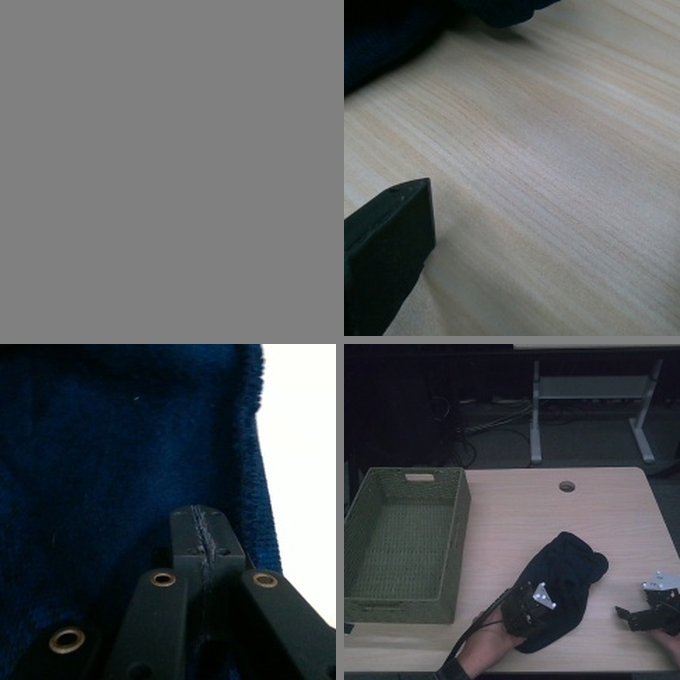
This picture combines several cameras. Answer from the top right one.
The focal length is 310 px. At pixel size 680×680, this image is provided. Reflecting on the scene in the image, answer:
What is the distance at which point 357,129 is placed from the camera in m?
0.129

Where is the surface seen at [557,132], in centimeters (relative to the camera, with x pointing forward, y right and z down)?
(11.9, 1.8, -1.4)

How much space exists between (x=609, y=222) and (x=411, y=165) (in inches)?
2.96

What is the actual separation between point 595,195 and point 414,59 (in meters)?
0.103

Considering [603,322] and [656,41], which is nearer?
[603,322]

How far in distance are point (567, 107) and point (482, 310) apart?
0.081m

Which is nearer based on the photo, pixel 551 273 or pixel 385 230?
pixel 385 230

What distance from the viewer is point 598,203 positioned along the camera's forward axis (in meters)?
0.104

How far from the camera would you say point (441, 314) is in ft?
0.312

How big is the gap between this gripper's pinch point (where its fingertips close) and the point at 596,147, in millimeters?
19

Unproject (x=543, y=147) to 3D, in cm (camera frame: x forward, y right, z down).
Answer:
(11.6, 1.2, -0.8)

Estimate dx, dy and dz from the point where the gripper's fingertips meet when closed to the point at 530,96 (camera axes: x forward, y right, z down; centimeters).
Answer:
(1.8, -1.3, -3.7)

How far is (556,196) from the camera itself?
0.351ft

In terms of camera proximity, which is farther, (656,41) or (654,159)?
(656,41)

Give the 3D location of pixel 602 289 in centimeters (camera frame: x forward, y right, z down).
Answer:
(9.2, 2.8, 3.8)

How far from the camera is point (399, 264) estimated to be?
6.9cm

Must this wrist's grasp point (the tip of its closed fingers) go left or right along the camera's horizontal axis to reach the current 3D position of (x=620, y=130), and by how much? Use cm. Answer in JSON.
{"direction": "right", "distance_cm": 2.2}

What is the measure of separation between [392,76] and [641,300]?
0.438 ft

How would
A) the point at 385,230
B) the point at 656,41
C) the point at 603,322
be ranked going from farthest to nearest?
the point at 656,41 > the point at 603,322 > the point at 385,230

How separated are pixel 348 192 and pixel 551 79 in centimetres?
9.1

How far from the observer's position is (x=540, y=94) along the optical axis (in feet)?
0.420

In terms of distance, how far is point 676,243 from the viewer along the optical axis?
95 mm

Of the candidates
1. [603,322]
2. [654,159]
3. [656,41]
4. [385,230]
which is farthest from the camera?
[656,41]

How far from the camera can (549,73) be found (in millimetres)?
133

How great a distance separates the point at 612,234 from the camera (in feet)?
0.325

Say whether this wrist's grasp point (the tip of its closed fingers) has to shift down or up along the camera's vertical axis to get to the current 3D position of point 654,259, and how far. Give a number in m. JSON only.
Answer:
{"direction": "down", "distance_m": 0.023}

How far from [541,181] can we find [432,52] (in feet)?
0.272
